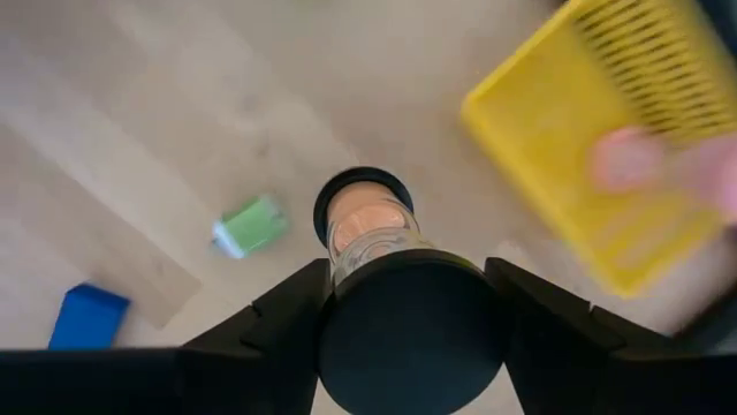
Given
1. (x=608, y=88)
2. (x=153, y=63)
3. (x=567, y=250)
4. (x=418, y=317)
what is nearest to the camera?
(x=418, y=317)

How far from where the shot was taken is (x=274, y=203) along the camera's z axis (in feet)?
0.820

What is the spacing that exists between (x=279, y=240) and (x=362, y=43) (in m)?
0.140

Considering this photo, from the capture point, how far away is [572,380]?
6.6 cm

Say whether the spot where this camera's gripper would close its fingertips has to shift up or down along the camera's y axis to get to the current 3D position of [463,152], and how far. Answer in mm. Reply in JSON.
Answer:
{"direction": "up", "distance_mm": 57}

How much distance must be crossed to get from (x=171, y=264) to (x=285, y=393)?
0.222 metres

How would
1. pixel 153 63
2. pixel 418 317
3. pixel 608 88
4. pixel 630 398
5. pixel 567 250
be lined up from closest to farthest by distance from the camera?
pixel 630 398 < pixel 418 317 < pixel 153 63 < pixel 608 88 < pixel 567 250

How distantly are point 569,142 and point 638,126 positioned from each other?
0.048 m

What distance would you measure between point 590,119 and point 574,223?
0.237ft

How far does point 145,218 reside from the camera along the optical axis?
24.6cm

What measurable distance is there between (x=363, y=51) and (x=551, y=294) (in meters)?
0.197

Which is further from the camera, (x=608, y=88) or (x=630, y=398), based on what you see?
(x=608, y=88)

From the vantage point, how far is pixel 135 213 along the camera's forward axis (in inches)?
9.63

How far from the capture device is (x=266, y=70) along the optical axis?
23.1cm

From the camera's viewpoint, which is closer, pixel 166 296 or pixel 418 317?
pixel 418 317

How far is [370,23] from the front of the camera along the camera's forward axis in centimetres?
22.9

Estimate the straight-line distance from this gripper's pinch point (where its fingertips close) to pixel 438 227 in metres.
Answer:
0.158

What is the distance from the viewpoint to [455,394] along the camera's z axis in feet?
0.304

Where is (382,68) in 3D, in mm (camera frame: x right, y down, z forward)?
(8, -89, 235)

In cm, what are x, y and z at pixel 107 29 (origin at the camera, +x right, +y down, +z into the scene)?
(-15.5, -10.6, 21.8)

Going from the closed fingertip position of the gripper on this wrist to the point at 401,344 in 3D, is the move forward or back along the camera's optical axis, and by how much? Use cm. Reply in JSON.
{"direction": "back", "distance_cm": 2.3}

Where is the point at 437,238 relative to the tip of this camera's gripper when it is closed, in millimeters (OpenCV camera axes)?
(37, 2, 155)

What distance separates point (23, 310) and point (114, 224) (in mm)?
91

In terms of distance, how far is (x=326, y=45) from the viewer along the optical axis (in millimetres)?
230

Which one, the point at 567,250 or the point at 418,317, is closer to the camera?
the point at 418,317

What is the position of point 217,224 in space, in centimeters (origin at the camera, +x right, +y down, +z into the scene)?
(-9.4, 0.9, 22.7)

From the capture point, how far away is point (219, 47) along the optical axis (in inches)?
8.87
